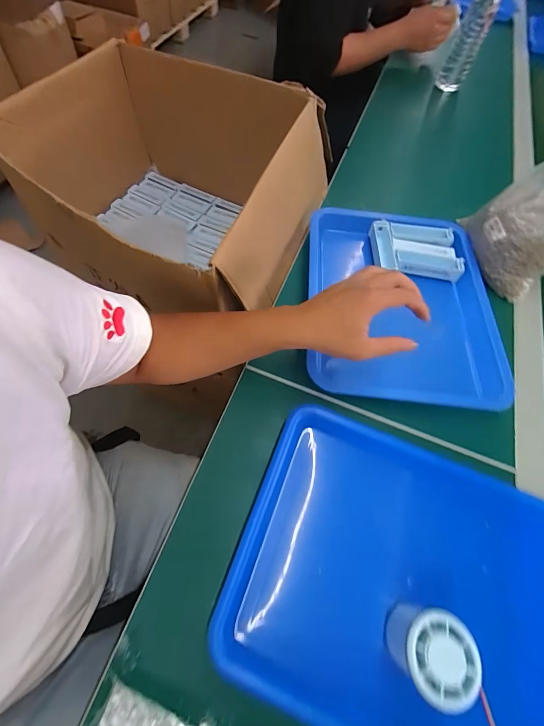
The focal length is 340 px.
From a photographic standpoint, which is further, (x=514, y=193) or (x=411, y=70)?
(x=411, y=70)

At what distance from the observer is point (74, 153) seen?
60.5 centimetres

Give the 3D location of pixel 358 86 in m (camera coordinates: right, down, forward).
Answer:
(0.238, -0.773, 0.873)

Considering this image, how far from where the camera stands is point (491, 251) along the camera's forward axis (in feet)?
1.686

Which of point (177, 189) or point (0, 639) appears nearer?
point (0, 639)

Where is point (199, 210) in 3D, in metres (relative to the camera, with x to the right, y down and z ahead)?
(-0.181, -0.384, 0.798)

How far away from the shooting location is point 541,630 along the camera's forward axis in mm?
368

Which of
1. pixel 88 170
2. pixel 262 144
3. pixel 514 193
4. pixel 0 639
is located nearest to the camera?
pixel 0 639

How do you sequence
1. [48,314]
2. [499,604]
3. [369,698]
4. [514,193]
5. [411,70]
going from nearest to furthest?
[48,314]
[369,698]
[499,604]
[514,193]
[411,70]

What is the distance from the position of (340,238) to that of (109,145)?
0.542 m

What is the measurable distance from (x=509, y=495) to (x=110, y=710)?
0.429 metres

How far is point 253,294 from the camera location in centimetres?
47.2

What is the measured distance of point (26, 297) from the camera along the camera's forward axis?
209 mm

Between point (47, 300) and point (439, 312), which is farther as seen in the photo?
point (439, 312)

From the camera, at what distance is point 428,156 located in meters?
0.846

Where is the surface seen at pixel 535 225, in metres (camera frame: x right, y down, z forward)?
(0.369, -0.200, 0.476)

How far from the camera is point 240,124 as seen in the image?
0.712 meters

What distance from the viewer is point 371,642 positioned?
1.200 ft

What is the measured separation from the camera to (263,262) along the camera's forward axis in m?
0.480

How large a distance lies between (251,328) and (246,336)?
0.010 metres

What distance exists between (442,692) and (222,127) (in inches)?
37.13

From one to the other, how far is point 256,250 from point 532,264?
0.394 metres

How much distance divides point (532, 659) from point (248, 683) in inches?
10.33
